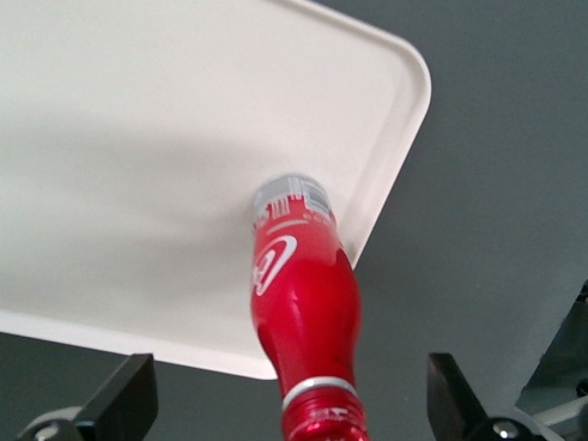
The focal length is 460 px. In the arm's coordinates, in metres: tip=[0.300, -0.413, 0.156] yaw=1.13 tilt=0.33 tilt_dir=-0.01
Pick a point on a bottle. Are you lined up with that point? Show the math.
Bottle: pixel (305, 298)
Where the gripper would land: (277, 287)
Gap right in the image ≈ 0.011 m
Gap up in the image ≈ 0.000 m
Image right, in the arm's axes = (cos(yaw), sin(yaw)) = (cos(1.13), sin(1.13)) = (0.427, 0.904)
Image up, in the arm's axes = (-sin(yaw), cos(yaw)) = (-0.904, 0.427)
Move = gap right × image right + gap up × image up = 0.011 × (0.427, 0.904) + 0.000 × (-0.904, 0.427) = (0.005, 0.010) m
New position = tip + move = (0.300, -0.413) + (0.005, 0.010) = (0.305, -0.403) m
Length of the move = √(0.005² + 0.010²) = 0.011 m
Lined up (within 0.02 m)? 0.011 < 0.02, so yes
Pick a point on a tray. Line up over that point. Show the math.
Tray: pixel (122, 83)
Where the gripper would land: (277, 287)
Gap right in the image ≈ -0.077 m
Gap up in the image ≈ 0.069 m
Image right, in the arm's axes = (cos(yaw), sin(yaw)) = (cos(1.13), sin(1.13)) = (0.427, 0.904)
Image up, in the arm's axes = (-sin(yaw), cos(yaw)) = (-0.904, 0.427)
Move = gap right × image right + gap up × image up = -0.077 × (0.427, 0.904) + 0.069 × (-0.904, 0.427) = (-0.095, -0.040) m
New position = tip + move = (0.300, -0.413) + (-0.095, -0.040) = (0.205, -0.453) m
Length of the move = √((-0.095)² + (-0.040)²) = 0.103 m
Lined up to begin with (within 0.02 m)? 0.103 ≥ 0.02, so no
